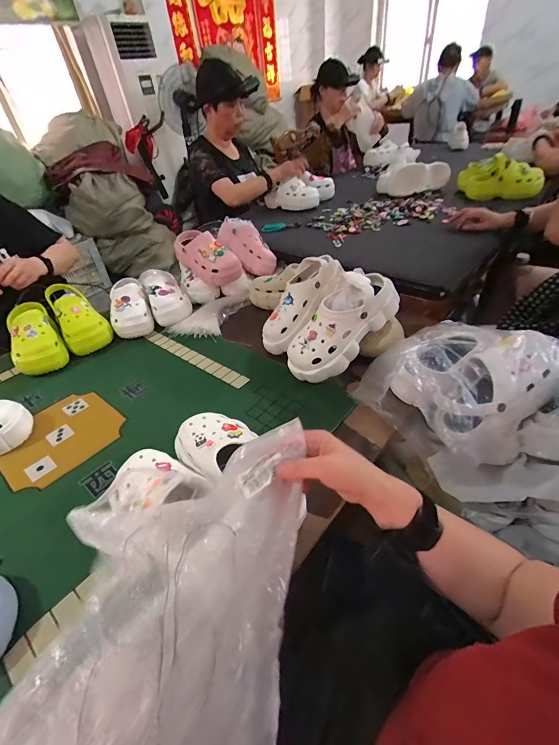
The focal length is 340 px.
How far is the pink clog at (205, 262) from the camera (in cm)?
104.8
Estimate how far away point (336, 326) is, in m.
0.651
